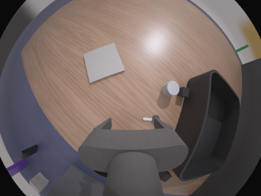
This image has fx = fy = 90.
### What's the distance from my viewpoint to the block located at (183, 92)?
19.9 cm

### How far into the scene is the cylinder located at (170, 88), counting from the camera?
18.8 cm

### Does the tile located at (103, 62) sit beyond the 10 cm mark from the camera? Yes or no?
yes

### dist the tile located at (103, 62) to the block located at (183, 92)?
21.6 cm

